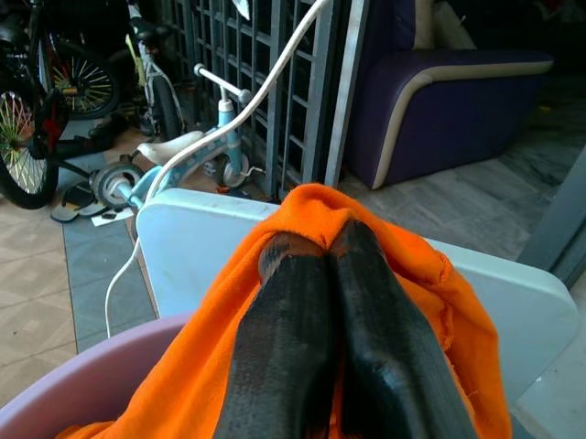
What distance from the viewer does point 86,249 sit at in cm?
114.5

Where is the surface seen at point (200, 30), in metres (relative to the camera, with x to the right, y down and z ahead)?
(-0.403, -0.804, 1.628)

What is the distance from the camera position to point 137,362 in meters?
0.262

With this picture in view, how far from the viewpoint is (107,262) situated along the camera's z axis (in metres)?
1.113

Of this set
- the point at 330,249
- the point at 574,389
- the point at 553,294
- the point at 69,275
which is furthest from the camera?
the point at 69,275

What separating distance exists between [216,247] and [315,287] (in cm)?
27.5

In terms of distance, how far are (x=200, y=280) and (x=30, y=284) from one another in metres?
0.941

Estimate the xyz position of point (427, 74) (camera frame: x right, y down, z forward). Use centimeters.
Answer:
(44.8, -46.1, 122.6)

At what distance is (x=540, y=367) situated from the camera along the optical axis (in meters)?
0.293

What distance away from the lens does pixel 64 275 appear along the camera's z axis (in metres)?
1.063

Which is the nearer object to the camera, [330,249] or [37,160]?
[330,249]

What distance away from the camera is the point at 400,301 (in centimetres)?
6.3

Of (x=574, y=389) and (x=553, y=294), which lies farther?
(x=574, y=389)

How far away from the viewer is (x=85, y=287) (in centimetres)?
103.4

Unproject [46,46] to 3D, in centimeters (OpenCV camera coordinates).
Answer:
(-92.2, -62.9, 139.5)

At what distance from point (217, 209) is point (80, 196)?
119.6 centimetres

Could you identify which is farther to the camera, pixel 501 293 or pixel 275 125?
pixel 275 125

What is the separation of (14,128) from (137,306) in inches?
29.13

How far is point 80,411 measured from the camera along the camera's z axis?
0.794 ft

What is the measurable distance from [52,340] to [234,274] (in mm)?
1042

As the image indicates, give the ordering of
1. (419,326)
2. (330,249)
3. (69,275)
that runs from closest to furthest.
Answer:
(419,326), (330,249), (69,275)

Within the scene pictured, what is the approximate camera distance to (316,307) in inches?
2.47

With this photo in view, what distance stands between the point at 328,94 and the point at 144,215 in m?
0.861
